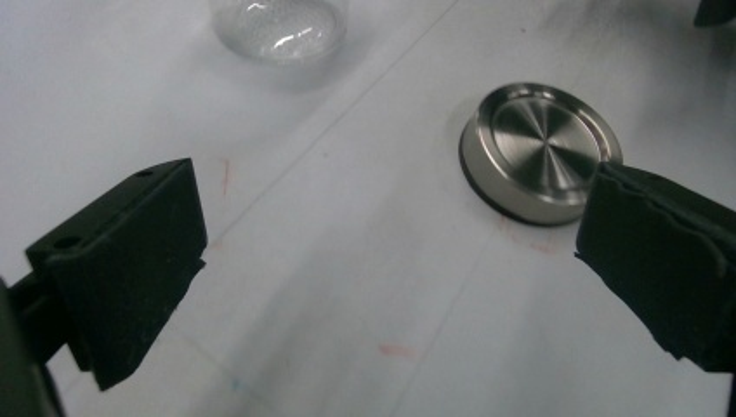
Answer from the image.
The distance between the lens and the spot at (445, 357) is 5.6 inches.
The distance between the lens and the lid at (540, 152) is 6.7 inches.
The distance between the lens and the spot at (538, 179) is 6.4 inches.
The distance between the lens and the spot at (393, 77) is 8.2 inches.
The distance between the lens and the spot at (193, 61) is 7.6 inches.
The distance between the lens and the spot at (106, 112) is 6.8 inches.
